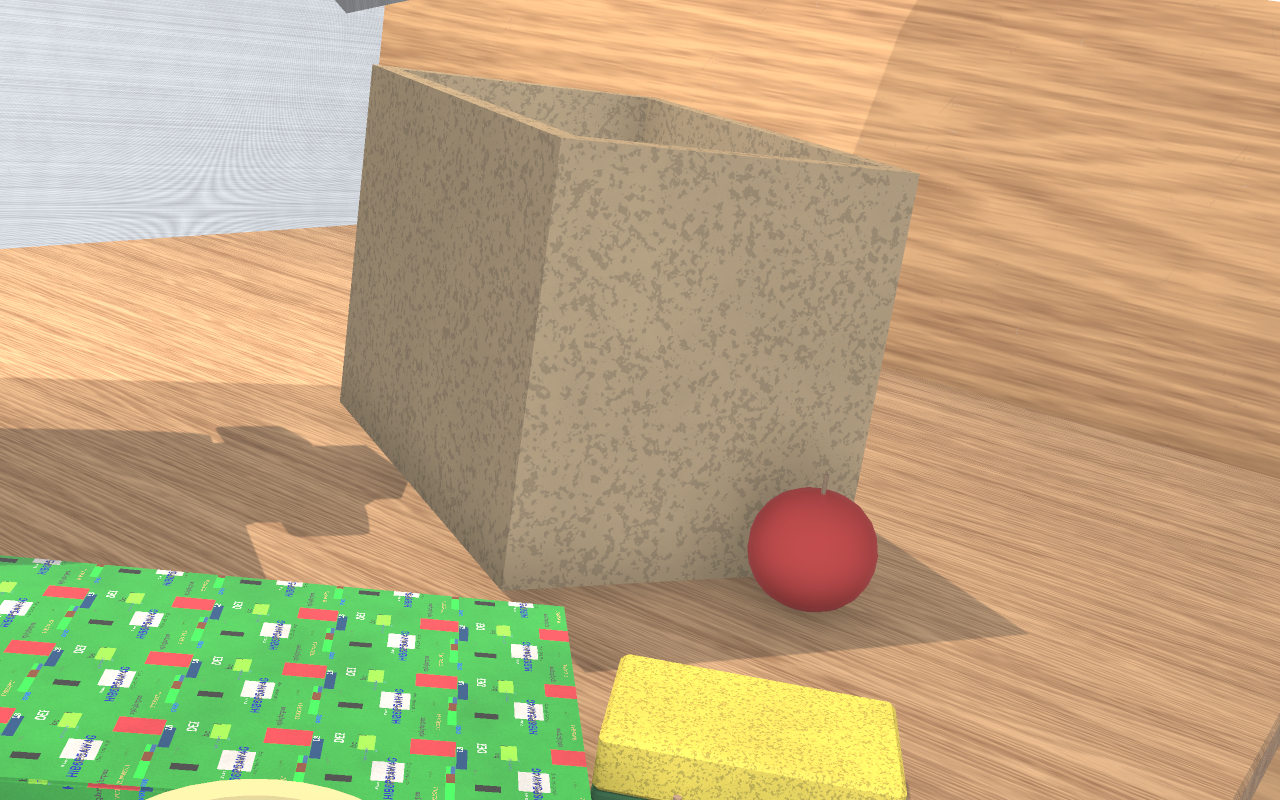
Let me know the depth of the sponge at (741, 739). Roughly is fine. approximately 54 centimeters
Let me know the depth of the point at (757, 565). Roughly is fine. approximately 72 centimeters
Let me know the depth of the point at (121, 730). Roughly is fine. approximately 49 centimeters
